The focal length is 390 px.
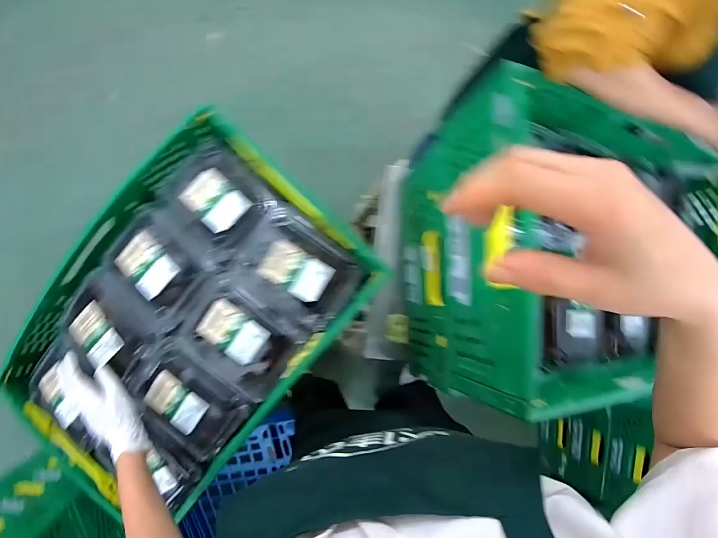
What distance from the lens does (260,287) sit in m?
0.563

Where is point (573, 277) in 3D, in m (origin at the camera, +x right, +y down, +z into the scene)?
(0.097, 0.002, 0.158)

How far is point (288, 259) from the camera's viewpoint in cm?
56.6

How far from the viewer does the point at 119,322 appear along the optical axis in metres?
0.516

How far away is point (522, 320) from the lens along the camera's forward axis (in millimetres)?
365

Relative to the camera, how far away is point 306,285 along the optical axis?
1.860 feet

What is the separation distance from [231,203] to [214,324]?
0.596 ft

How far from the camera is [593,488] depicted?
3.324 feet

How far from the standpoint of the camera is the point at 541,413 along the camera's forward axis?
0.342 metres

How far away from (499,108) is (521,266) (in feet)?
0.985

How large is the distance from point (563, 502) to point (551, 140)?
1.594 ft

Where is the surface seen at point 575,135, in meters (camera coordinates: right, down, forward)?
(0.323, -0.213, 0.505)

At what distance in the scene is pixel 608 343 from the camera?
0.561 meters

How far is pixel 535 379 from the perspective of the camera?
352 mm

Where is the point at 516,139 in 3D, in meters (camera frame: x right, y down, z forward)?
(0.168, -0.146, 0.385)

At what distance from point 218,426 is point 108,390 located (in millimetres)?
182
